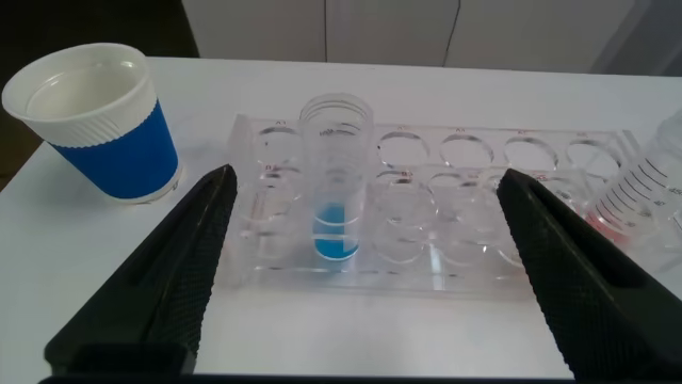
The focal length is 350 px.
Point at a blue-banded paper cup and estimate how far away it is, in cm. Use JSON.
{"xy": [96, 117], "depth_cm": 18.9}
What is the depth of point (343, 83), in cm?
34.3
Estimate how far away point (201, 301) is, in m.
0.09
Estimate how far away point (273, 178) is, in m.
0.20
